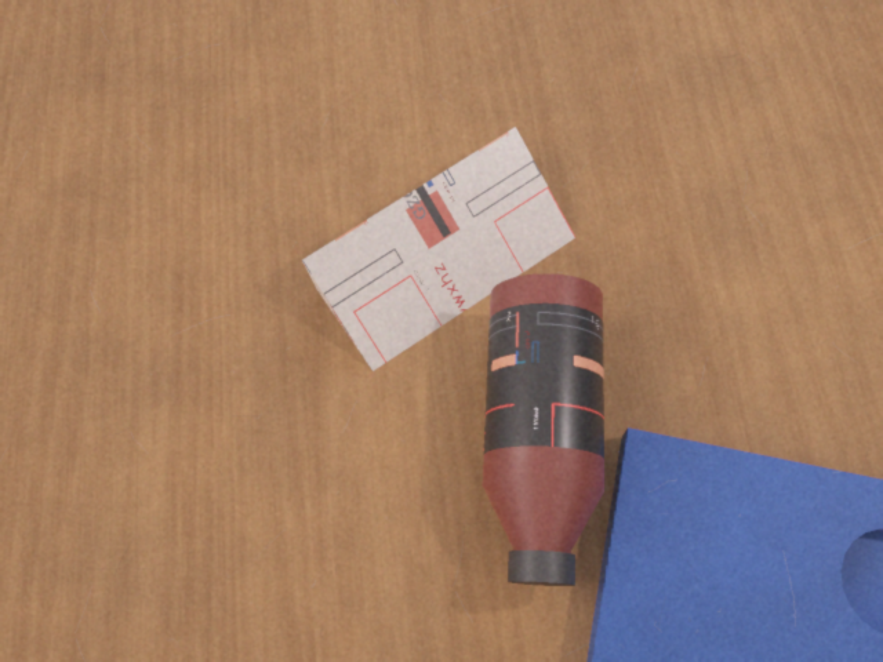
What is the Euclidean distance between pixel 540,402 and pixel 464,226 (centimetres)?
roughly 12cm
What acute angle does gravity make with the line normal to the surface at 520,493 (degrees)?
roughly 38°
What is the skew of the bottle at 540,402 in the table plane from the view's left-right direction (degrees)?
roughly 87°
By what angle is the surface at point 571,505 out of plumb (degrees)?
roughly 48°
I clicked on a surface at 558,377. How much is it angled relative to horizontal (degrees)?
roughly 9°
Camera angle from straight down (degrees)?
roughly 20°
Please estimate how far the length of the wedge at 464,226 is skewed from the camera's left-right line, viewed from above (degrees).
roughly 34°
